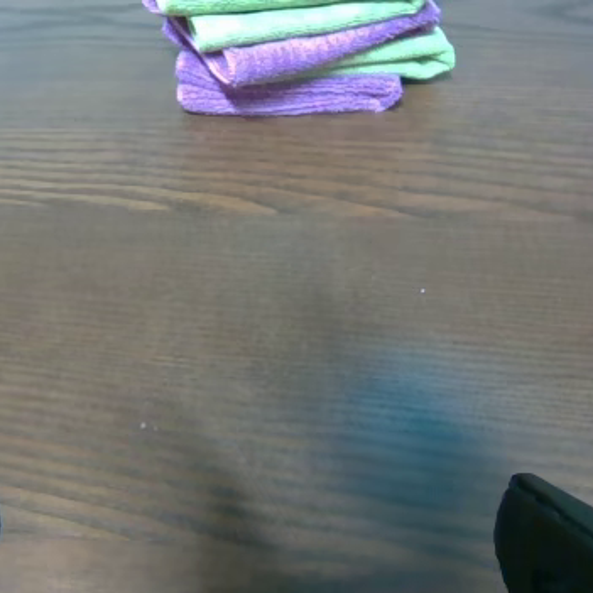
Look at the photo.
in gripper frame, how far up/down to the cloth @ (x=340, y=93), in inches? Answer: 1.5 in up
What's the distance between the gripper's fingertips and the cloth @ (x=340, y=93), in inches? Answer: 12.7 in
